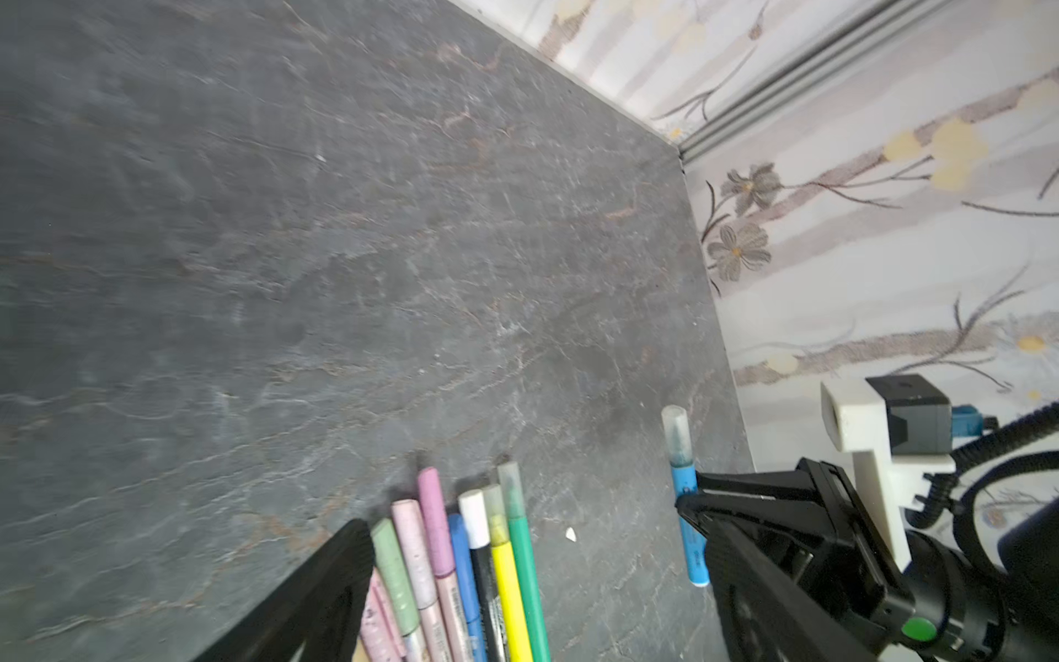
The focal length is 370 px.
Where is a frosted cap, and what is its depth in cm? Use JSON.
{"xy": [472, 500], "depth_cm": 24.6}
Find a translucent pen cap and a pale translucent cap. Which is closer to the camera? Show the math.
Translucent pen cap: at (509, 470), depth ~ 27.3 cm
Pale translucent cap: at (674, 417), depth ~ 23.3 cm
Compare the depths: 23.3 < 27.3
Closer to the camera: pale translucent cap
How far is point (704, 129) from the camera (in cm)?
70.6
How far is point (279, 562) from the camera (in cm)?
18.3
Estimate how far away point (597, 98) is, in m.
0.515
